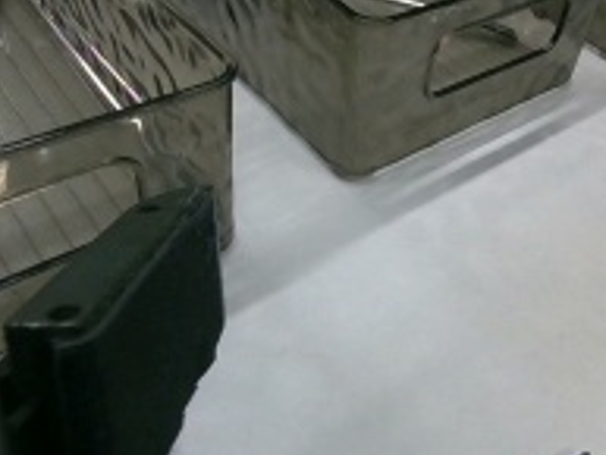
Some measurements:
Query: Work out how far the surface at (507,305) is from the camera's viewpoint. A rough figure will do.
Result: 241 mm
Query: Work out how far the surface at (428,133) is from the camera's viewpoint. A rough figure will do.
Result: 286 mm
Query: Would you say the surface at (142,431) sits under 30 mm away from the camera? Return a boolean.
Result: false
